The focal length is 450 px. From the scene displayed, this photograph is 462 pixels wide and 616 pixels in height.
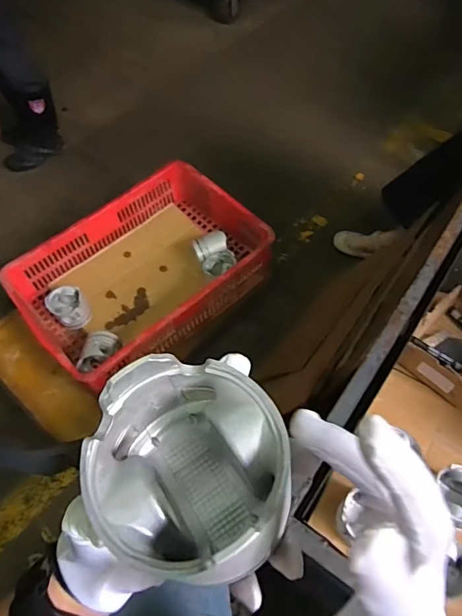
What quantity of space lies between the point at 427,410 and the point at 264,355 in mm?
576

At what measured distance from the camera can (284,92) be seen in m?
2.58

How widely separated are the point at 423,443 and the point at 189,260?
30.54 inches

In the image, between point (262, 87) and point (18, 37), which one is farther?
point (262, 87)

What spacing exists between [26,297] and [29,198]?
853 mm

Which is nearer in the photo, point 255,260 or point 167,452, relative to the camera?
point 167,452

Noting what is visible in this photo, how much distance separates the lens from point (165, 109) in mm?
2259

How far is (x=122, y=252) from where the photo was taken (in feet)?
4.38

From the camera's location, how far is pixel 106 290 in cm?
127.1

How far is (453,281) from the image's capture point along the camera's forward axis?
3.065 feet

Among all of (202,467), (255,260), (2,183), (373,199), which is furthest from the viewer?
(2,183)

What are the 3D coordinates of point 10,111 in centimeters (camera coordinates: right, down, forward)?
(-80.0, -71.4, 162.7)

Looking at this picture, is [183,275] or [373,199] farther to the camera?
[373,199]

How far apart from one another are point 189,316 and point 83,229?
40.6cm

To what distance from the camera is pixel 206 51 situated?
237.4 cm

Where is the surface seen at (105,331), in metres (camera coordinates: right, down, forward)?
(-0.330, 0.062, 1.178)

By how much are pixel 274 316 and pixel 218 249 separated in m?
0.30

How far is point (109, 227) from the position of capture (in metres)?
1.29

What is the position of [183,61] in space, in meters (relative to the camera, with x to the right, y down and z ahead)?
(-0.243, -1.268, 2.309)

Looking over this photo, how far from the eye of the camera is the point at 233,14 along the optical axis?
2.46 metres

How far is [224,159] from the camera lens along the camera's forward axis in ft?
7.11

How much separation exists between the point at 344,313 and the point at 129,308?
1.890 feet

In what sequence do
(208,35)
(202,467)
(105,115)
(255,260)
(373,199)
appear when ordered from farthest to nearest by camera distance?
(208,35), (105,115), (373,199), (255,260), (202,467)
